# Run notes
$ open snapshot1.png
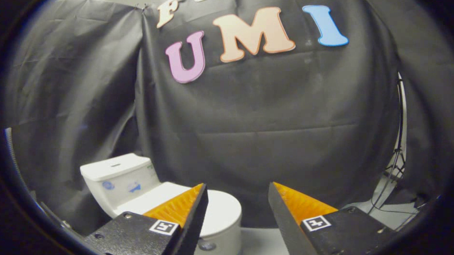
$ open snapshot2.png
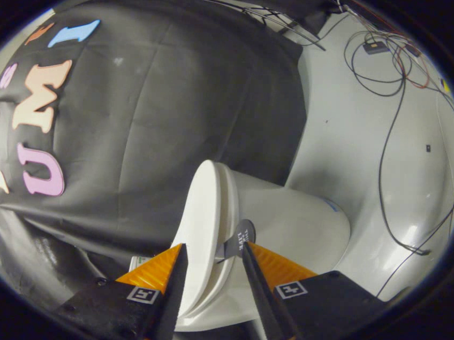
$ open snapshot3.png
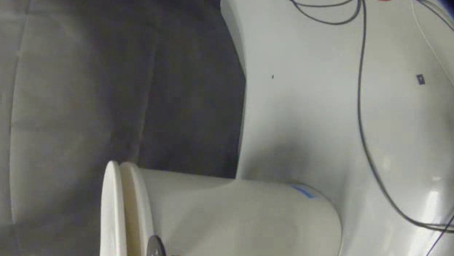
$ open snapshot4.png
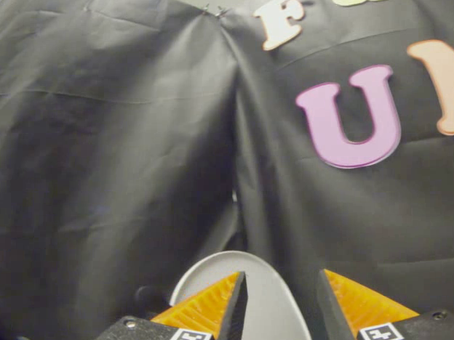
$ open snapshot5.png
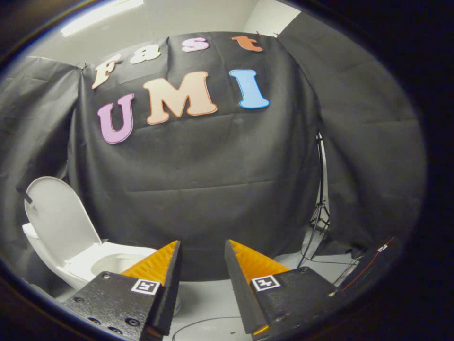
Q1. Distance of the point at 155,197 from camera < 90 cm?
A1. yes

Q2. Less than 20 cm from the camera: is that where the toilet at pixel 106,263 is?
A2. no

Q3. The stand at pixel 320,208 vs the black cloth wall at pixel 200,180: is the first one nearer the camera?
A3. no

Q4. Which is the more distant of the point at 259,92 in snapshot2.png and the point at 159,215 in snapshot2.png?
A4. the point at 159,215 in snapshot2.png

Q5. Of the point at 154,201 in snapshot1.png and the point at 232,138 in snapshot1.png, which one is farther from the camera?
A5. the point at 232,138 in snapshot1.png

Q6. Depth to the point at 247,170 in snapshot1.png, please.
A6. 73.7 cm

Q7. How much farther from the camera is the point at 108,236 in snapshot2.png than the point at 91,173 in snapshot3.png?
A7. 11.9 cm

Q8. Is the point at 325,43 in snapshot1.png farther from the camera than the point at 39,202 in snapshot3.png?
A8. yes

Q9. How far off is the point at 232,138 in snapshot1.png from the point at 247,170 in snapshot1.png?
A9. 20.2 cm

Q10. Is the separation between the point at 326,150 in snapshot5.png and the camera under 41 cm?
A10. no

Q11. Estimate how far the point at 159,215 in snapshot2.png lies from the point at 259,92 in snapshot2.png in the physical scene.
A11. 62.6 cm

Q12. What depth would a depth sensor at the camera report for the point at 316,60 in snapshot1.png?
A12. 54.9 cm

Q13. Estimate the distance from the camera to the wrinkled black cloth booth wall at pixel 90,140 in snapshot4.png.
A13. 58.8 cm

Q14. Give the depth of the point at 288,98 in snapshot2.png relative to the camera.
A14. 52.8 cm

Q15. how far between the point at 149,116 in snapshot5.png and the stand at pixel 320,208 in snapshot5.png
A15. 125.8 cm

